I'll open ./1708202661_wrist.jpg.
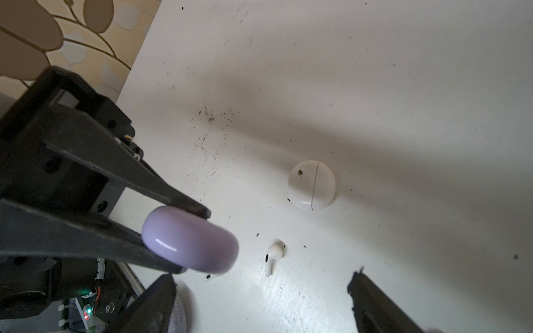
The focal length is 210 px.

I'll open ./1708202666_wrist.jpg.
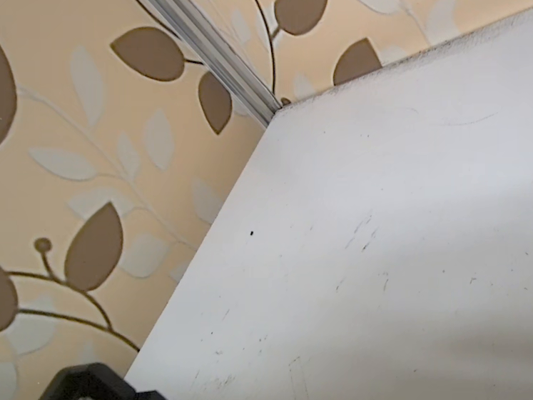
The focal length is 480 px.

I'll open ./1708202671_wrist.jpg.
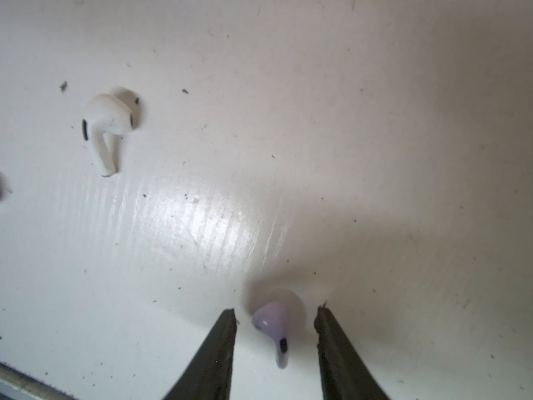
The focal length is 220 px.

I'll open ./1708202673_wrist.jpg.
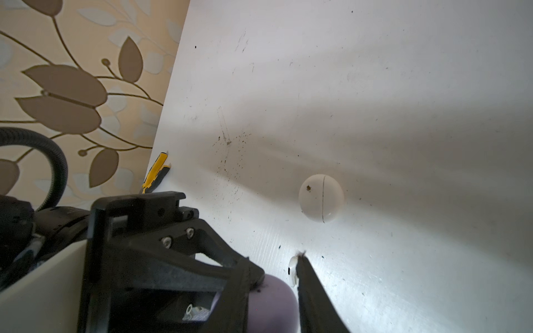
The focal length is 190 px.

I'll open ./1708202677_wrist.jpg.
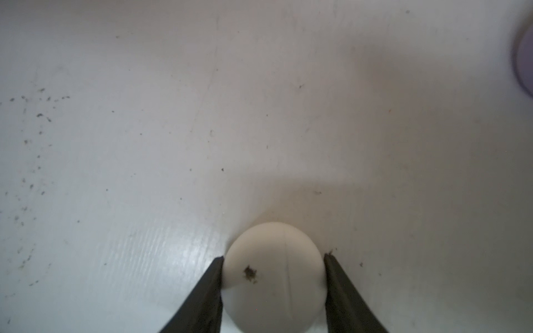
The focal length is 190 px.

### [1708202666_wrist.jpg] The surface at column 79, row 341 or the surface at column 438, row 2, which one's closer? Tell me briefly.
The surface at column 438, row 2 is nearer the lens.

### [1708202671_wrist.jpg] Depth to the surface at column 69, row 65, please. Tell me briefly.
It's roughly 99 millimetres from the lens.

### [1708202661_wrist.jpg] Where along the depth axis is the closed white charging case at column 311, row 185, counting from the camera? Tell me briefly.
213 millimetres.

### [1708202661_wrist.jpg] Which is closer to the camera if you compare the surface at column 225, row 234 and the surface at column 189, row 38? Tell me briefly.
The surface at column 225, row 234 is closer to the camera.

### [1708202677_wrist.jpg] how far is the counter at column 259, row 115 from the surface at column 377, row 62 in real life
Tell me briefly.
That's roughly 69 millimetres.

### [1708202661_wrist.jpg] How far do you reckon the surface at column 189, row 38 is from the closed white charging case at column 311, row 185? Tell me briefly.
Straight line: 392 millimetres.

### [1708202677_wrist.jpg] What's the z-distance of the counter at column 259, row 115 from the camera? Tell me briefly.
101 millimetres.

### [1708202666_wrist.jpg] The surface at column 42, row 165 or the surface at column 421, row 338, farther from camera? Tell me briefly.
The surface at column 42, row 165, I'd say.

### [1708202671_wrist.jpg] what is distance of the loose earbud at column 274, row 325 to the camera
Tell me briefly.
97 millimetres.

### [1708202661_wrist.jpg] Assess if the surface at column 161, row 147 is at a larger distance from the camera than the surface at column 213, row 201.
Yes

